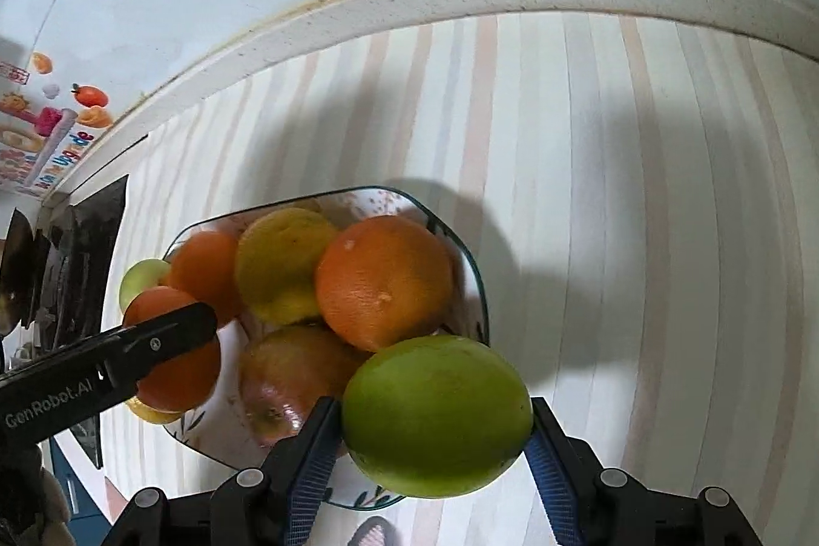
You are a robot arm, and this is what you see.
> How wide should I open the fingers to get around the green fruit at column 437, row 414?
That'd be about 53 mm.
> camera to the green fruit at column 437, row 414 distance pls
The depth is 91 mm.
